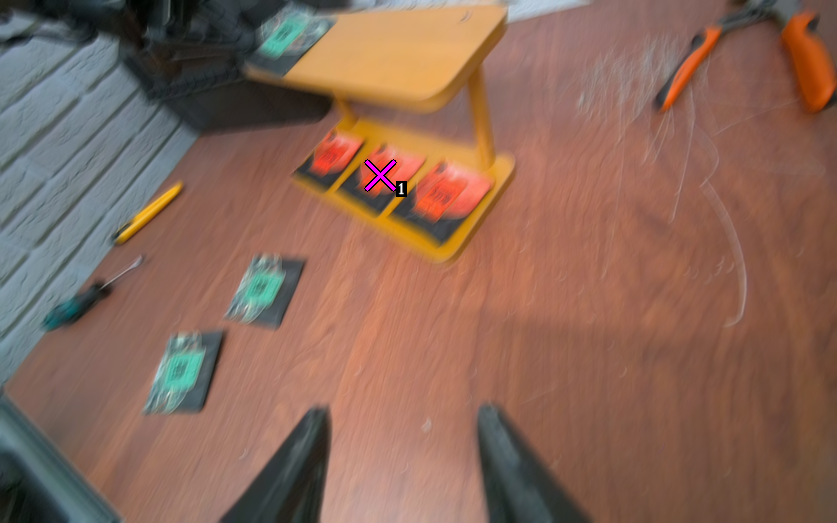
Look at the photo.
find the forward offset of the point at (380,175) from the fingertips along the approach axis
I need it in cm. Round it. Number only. 31
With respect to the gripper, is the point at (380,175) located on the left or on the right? left
